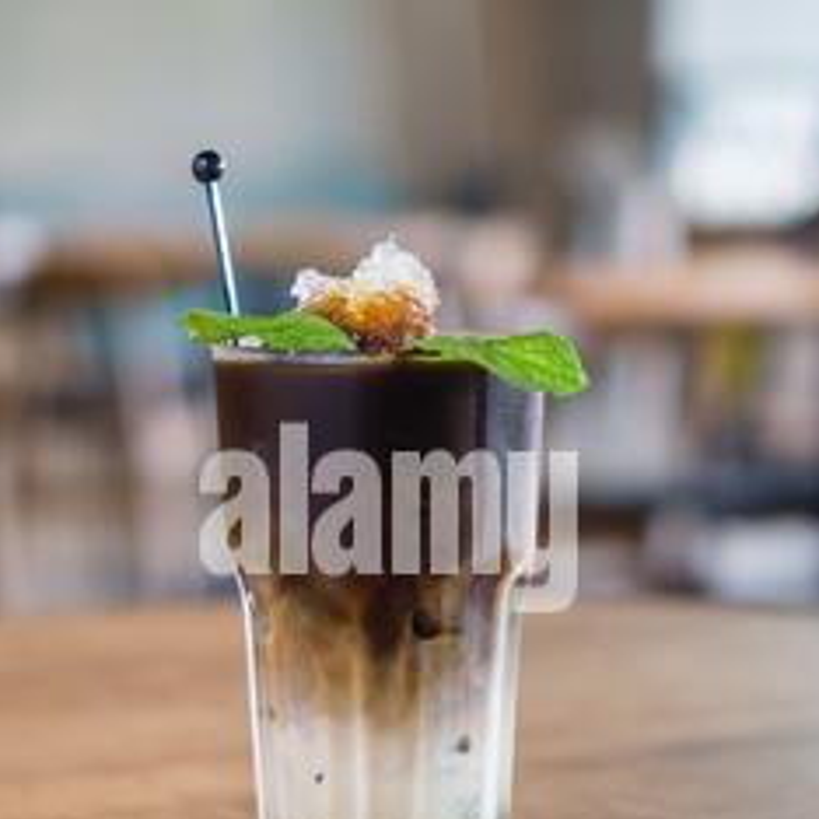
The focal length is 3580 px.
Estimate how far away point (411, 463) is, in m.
0.873
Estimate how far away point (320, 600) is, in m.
0.885
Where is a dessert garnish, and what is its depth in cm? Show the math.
Position in the image: (372, 316)
Edge pixels: (222, 274), (586, 376)
Span in the image = √((586 − 222)² + (376 − 274)²) = 378 px
Real span ≈ 9.3 cm
Depth = focal length × real span ÷ span in the image = 3580 × 9.3 ÷ 378 = 88.1 cm
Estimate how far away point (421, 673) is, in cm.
89.0
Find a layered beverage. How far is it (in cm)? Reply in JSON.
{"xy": [379, 614], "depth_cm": 88.2}
